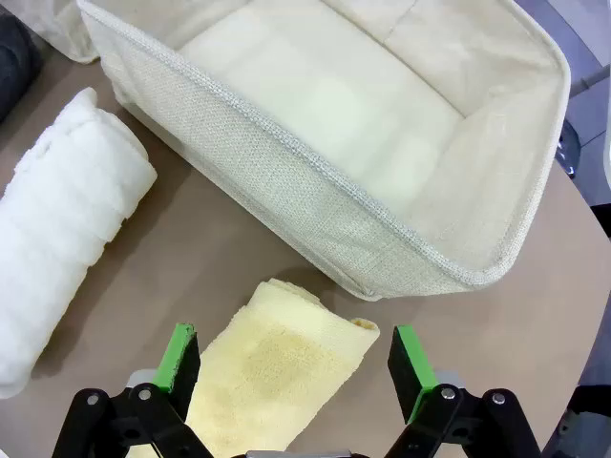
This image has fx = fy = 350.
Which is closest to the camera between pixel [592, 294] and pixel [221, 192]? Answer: Pixel [221, 192] sits closer.
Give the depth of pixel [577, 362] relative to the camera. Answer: Maybe 0.309 m.
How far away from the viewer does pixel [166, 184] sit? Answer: I'd say 0.238 m.
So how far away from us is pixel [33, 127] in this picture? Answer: It's about 0.218 m away.
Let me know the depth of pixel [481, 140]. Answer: Approximately 0.243 m.
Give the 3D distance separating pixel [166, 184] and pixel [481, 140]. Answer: About 0.243 m apart.
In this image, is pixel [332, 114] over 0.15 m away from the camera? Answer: yes
